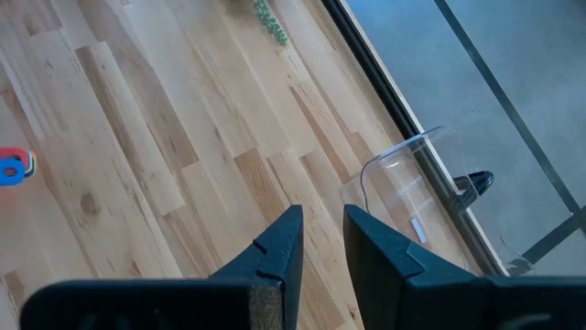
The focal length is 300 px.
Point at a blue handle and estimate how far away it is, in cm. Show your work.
Pixel: (11, 165)
Edges: (12, 159), (12, 185)
Size in the image = 185 - 159 = 26 px
Real size ≈ 3.0 cm
Distance from the camera = focal length · real size / size in the image = 300 · 3.0 / 26 = 34.6 cm
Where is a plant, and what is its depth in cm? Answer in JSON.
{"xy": [269, 22], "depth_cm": 50.3}
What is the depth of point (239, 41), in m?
0.492
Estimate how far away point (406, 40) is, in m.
1.634
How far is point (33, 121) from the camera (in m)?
0.402
